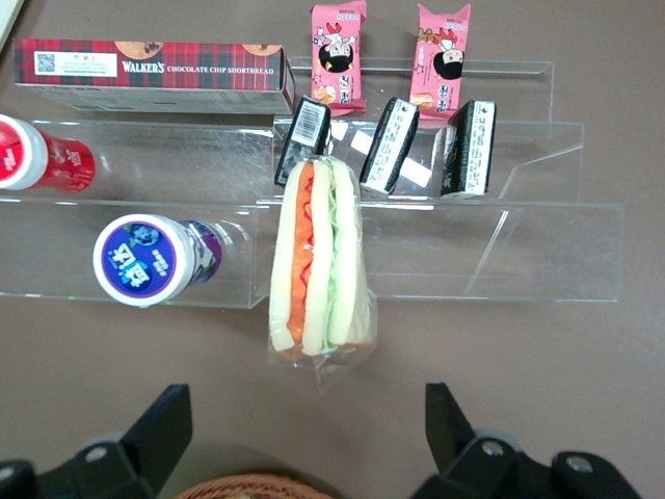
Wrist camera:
**What three-part shift, in the hand's frame, reaches the shortbread box located at (156, 73)? (Unit: centimeters) Just the number. Count right and up and forward as positive.**
(-15, 18, 22)

**What three-part shift, in the hand's frame, reaches the blue-lidded cup located at (145, 258)? (Unit: centimeters) Just the number. Use signs: + is right and up and forward.**
(-10, 4, 8)

**What three-part shift, in the hand's frame, reaches the red cup located at (36, 156)? (Unit: centimeters) Just the number. Use signs: + is right and up and forward.**
(-22, 10, 16)

